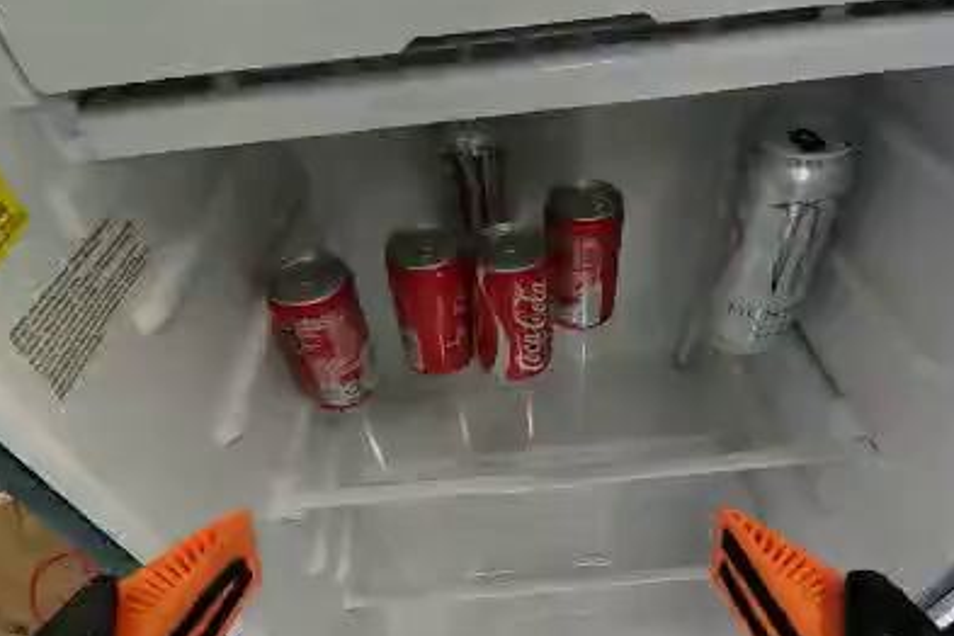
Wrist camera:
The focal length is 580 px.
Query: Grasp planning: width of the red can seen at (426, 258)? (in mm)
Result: 52
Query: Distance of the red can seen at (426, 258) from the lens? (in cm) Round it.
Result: 38
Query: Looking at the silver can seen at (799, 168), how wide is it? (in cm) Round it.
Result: 6
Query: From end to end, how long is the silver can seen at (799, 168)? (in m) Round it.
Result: 0.16
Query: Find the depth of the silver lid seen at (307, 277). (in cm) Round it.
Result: 38
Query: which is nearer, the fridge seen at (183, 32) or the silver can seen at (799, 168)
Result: fridge
